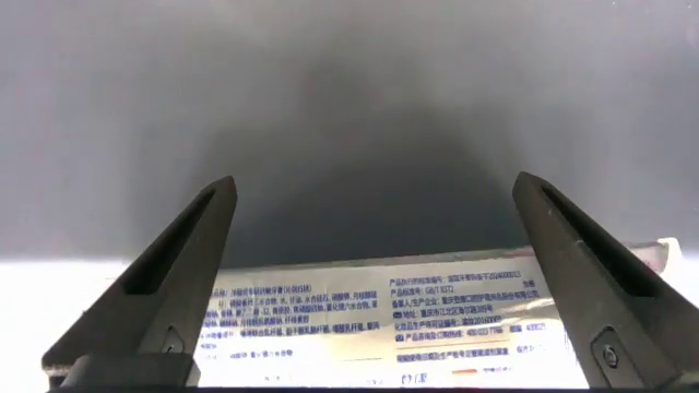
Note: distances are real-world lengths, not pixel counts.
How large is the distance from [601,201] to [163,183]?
0.22 m

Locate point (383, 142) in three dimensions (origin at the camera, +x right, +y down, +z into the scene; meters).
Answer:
(0.017, -0.031, 0.181)

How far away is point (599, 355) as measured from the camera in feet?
0.27

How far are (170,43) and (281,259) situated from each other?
0.460 ft

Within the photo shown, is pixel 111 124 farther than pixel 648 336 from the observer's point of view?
Yes

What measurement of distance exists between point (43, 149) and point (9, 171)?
0.067 feet

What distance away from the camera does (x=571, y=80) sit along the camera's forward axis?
7.29 inches

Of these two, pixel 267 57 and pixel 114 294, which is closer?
pixel 114 294

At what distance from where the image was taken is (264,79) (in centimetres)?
19.3

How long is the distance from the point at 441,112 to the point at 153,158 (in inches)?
5.99

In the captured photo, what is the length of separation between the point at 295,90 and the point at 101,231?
12.2cm

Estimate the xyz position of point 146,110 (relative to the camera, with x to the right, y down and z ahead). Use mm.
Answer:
(-110, -50, 191)

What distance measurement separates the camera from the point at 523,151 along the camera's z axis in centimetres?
17.7

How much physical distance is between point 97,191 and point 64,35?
0.327 feet

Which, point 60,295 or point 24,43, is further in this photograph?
point 24,43

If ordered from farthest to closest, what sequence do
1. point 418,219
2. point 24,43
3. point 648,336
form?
1. point 24,43
2. point 418,219
3. point 648,336

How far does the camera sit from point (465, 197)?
17.3 cm

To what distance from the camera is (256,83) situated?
0.19 metres

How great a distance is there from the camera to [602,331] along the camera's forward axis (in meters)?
0.08

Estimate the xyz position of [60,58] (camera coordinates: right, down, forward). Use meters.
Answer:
(-0.165, -0.083, 0.201)

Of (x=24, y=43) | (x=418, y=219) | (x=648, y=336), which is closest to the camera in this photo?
(x=648, y=336)

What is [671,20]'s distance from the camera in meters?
0.19

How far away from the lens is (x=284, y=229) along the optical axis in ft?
0.56
